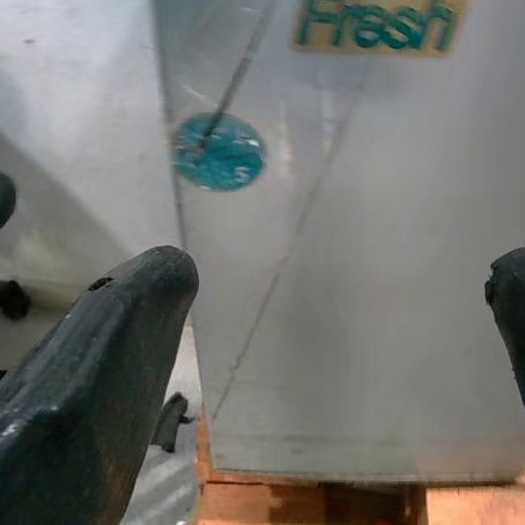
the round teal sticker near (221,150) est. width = 7.2 centimeters
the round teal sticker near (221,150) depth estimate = 36.8 centimeters
